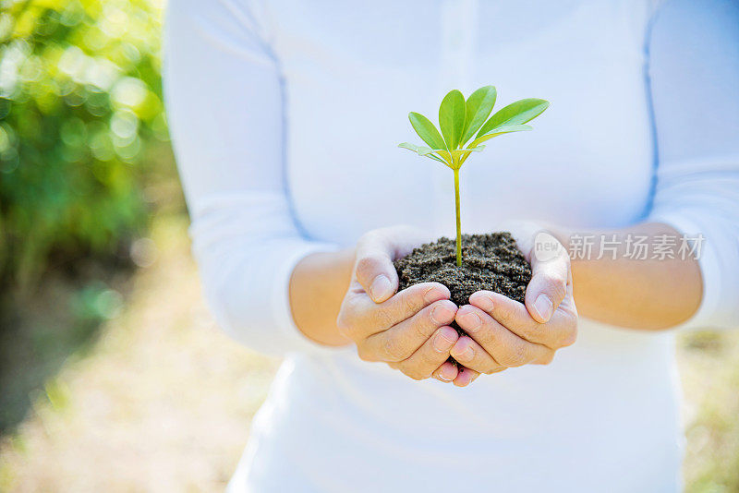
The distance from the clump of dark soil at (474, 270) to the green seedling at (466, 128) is 9.4 centimeters.
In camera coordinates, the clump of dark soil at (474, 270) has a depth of 51.8 centimeters.
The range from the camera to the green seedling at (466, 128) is 48.7 centimeters.
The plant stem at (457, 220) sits 49.4 centimeters from the camera.
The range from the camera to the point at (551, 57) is 57.0 centimeters.
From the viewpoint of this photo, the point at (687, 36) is 55.0 centimeters away.
